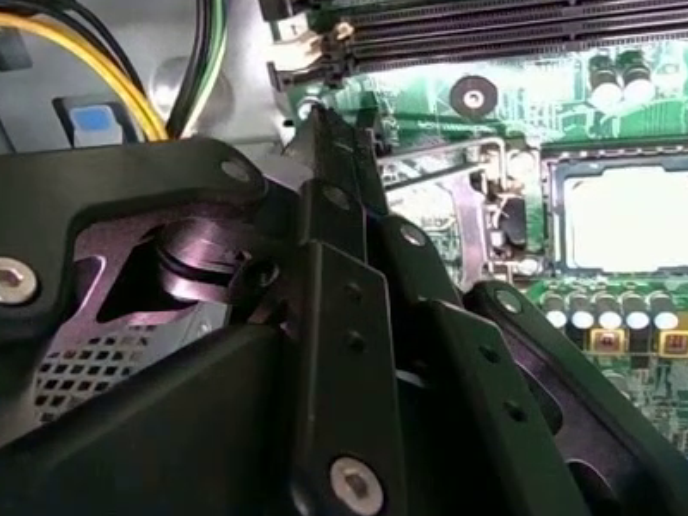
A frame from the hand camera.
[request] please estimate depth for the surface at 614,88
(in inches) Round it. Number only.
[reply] 6
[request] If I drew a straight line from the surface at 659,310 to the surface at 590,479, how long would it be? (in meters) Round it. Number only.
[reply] 0.11
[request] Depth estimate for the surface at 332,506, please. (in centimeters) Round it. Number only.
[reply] 6
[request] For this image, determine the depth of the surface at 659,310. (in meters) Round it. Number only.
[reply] 0.20
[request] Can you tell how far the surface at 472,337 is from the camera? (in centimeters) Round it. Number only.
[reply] 10
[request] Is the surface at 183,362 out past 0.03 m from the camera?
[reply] Yes.
